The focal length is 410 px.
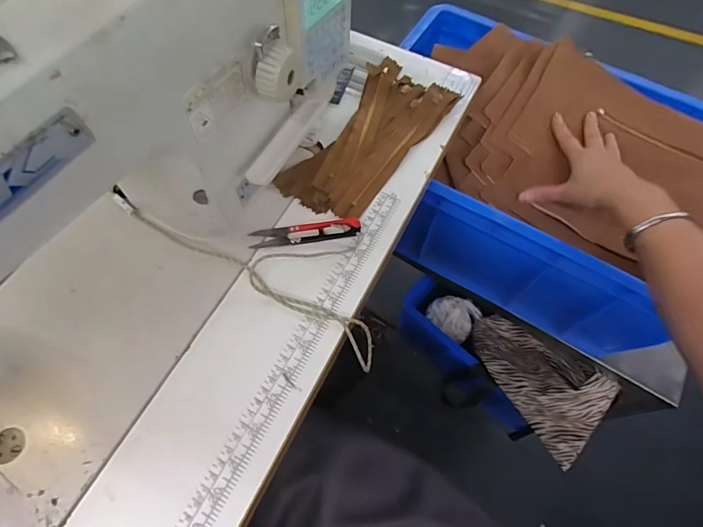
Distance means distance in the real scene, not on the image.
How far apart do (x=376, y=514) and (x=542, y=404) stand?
0.375 meters

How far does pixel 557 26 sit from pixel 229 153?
2.039 metres

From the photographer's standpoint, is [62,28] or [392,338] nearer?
[62,28]

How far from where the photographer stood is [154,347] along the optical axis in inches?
13.90

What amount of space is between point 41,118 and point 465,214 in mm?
439

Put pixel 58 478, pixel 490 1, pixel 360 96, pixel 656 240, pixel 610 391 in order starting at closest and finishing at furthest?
pixel 58 478, pixel 656 240, pixel 360 96, pixel 610 391, pixel 490 1

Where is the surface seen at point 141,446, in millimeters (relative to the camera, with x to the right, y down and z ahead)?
(-160, 140, 315)

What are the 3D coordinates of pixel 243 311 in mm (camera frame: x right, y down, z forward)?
(-96, 43, 367)

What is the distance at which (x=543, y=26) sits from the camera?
184.2 centimetres

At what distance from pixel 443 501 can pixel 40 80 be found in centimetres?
51.0

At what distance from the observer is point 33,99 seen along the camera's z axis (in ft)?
0.640

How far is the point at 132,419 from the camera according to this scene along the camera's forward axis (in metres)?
0.325

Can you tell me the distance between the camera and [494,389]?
0.749 metres

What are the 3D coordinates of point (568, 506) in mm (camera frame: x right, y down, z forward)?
(485, 544, 923)

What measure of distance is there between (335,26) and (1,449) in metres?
0.436

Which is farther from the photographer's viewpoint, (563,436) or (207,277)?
(563,436)

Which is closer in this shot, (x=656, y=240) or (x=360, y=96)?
(x=656, y=240)

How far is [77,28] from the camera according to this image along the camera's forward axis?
206mm

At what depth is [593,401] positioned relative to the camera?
0.650 m

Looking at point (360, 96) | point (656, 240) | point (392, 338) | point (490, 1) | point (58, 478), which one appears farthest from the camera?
point (490, 1)

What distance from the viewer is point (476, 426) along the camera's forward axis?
106.9 centimetres

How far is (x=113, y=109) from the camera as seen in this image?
22.9 centimetres

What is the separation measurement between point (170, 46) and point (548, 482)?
3.636 feet
